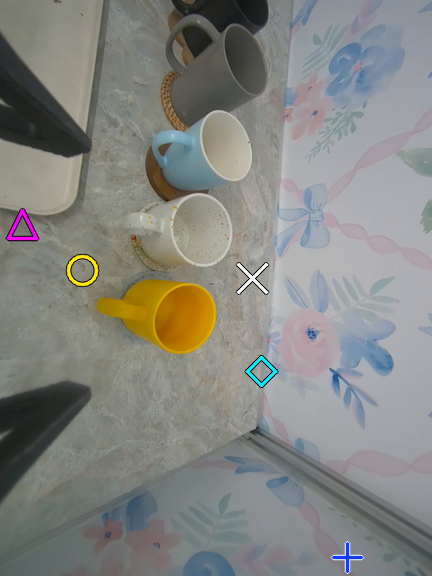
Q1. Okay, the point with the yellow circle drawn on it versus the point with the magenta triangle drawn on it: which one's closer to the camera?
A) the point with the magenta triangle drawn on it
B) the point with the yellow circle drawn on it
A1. A

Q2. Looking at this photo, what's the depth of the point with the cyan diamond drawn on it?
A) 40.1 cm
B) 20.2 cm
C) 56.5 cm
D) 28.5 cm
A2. C

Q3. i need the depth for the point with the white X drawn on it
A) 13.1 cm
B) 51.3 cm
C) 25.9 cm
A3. B

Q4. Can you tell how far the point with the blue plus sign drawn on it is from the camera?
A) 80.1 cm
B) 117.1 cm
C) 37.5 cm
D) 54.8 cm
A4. C

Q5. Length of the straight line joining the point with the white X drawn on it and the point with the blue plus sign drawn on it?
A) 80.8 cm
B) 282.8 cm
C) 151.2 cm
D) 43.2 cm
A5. D

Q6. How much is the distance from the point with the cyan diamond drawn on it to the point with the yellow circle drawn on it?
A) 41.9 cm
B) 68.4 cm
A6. A

